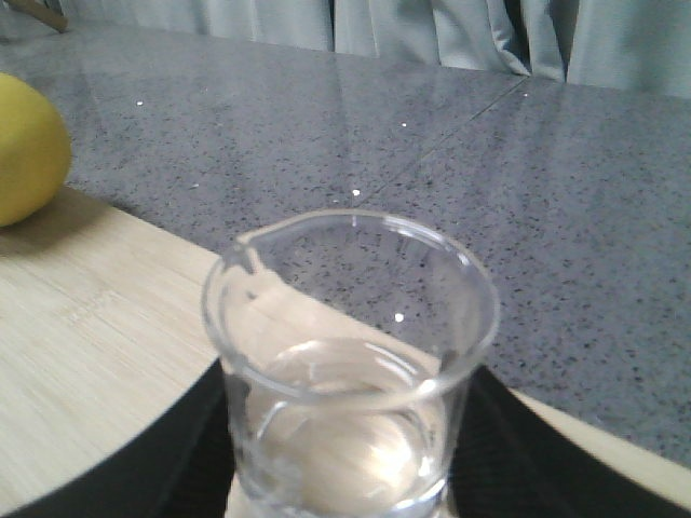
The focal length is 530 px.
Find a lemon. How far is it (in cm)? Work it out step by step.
Location: (35, 139)
Edges: (35, 90), (35, 210)
Apparent span = 210 - 90 = 120 px
Physical span ≈ 5.0 cm
Distance from the camera = focal length · physical span / apparent span = 530 · 5.0 / 120 = 22.1 cm
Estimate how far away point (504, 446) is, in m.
0.080
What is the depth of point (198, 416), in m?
0.087
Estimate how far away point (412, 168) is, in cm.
30.5
